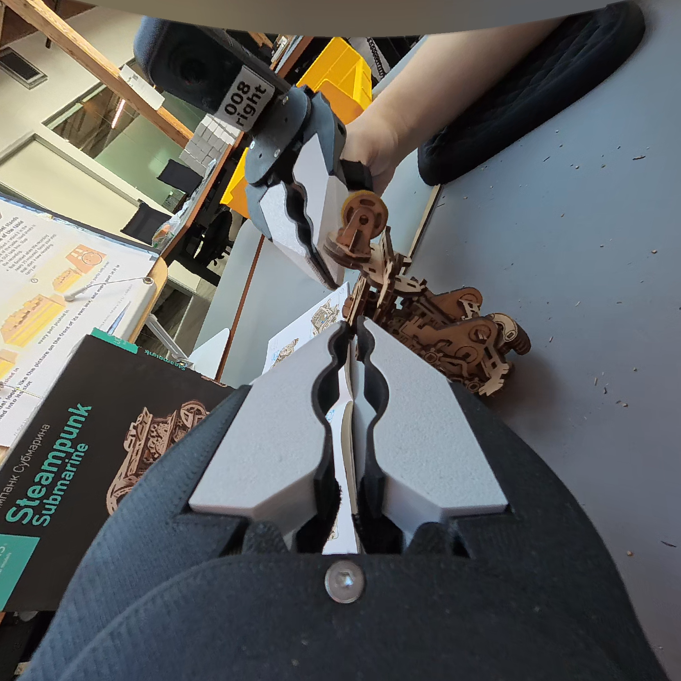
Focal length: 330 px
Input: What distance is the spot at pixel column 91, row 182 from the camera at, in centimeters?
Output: 451.7 centimeters
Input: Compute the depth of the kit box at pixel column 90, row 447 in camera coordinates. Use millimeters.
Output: 266 millimeters
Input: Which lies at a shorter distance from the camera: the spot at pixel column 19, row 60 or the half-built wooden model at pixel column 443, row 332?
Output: the half-built wooden model at pixel column 443, row 332
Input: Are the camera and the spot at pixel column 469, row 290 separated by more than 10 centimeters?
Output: yes
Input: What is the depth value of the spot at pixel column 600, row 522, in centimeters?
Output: 12.8 centimeters
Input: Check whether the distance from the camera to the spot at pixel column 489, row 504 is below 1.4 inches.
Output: no
